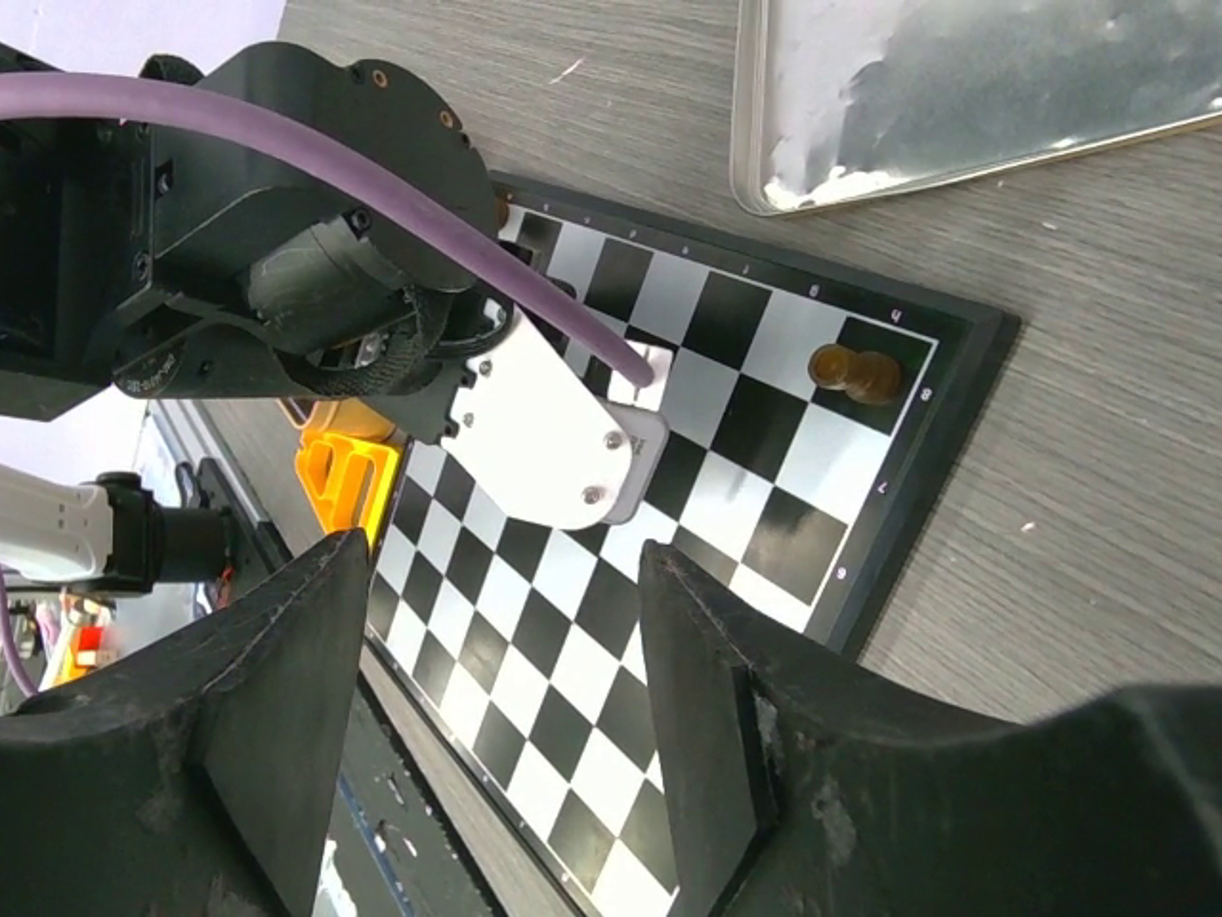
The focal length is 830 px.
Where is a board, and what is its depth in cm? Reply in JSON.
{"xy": [799, 472], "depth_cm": 28.8}
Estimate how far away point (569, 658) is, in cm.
36.6
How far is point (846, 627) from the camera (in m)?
0.27
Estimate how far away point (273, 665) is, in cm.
9.3
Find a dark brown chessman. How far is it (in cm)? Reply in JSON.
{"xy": [862, 373], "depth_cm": 25.1}
